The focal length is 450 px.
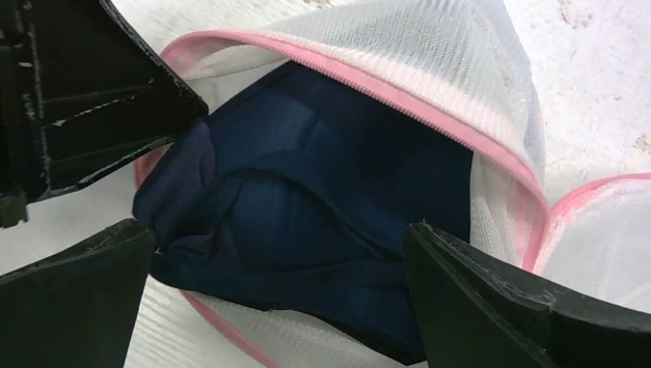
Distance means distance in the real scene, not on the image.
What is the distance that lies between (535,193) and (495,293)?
0.260ft

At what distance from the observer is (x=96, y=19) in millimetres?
126

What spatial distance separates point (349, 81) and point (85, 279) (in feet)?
0.303

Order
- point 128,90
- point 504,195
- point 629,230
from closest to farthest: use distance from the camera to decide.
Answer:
point 128,90, point 504,195, point 629,230

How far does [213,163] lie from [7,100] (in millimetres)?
74

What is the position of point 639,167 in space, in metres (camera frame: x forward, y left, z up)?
(0.269, -0.176, 0.010)

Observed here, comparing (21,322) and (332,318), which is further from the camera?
(332,318)

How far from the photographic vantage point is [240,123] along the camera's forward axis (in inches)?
6.89

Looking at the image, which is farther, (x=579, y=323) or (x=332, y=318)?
(x=332, y=318)

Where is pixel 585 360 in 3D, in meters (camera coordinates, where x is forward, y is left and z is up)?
(0.065, -0.035, -0.024)

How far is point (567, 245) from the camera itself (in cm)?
25.3

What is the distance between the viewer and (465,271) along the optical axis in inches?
4.13

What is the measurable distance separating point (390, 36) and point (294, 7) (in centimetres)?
12.2

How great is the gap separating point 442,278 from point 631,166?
21.1 centimetres

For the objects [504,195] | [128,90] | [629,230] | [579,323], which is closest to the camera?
[579,323]

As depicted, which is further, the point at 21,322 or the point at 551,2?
the point at 551,2

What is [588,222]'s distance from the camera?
0.839ft

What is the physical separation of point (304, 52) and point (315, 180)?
0.051m

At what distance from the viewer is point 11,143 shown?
0.365 ft

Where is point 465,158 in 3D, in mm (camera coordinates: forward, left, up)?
(184, -55, 10)

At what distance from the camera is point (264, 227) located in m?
0.169

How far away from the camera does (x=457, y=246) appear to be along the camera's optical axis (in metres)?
0.120

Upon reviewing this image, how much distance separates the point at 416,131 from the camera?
0.183 metres
